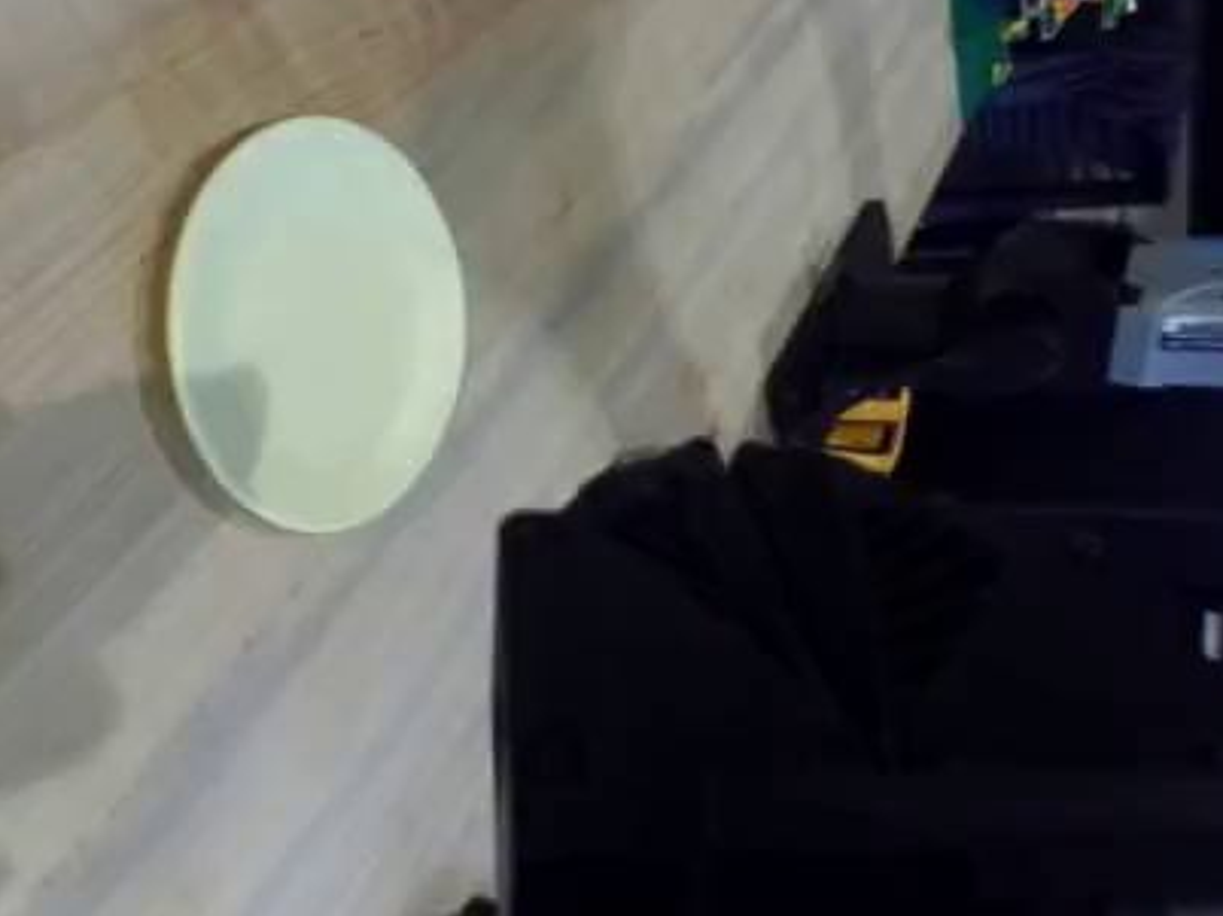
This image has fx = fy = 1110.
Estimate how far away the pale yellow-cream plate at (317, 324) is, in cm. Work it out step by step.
True size ≈ 11.5 cm
Opposite edges: (314, 117), (314, 534)
Size in the image = 534 - 117 = 417 px
Depth = focal length × true size / size in the image = 1110 × 11.5 / 417 = 30.6 cm
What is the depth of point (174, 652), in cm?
28.1
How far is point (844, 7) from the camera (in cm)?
65.0
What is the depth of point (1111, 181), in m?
1.64
